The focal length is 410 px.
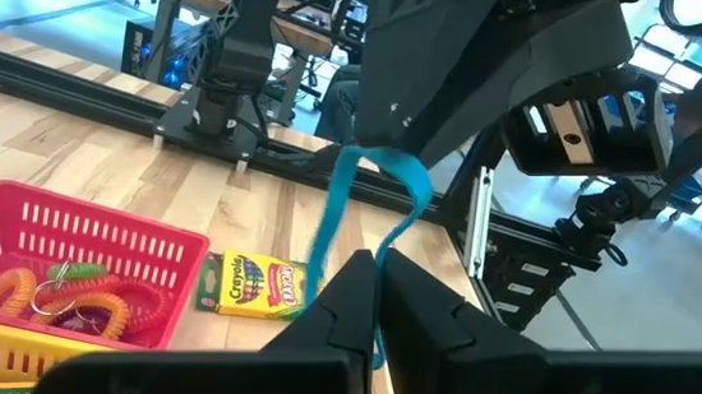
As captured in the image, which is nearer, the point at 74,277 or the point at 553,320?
the point at 74,277

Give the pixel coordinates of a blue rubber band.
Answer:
[379, 204]

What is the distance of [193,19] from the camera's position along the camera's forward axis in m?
2.170

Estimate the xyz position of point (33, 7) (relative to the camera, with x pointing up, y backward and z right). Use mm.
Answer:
(1430, -3006, -2384)

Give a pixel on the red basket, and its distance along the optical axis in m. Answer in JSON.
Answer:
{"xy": [121, 237], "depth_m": 0.308}

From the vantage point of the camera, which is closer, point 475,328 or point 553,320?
point 475,328

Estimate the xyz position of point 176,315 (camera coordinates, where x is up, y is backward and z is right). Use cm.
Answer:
(-7.1, -24.3, -10.4)

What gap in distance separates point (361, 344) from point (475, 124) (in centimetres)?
7.3

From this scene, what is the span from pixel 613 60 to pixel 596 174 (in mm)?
57

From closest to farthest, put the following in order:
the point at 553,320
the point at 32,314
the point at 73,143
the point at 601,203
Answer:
1. the point at 32,314
2. the point at 73,143
3. the point at 601,203
4. the point at 553,320

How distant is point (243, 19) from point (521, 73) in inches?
15.95

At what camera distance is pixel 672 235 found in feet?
14.383

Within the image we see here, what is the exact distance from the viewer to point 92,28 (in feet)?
10.065

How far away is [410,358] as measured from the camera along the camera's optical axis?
0.247 feet

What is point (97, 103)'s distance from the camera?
20.50 inches

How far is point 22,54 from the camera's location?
583 mm

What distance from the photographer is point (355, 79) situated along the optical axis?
2.180m

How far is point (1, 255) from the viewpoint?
29.4cm

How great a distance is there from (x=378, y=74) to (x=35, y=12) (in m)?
3.906
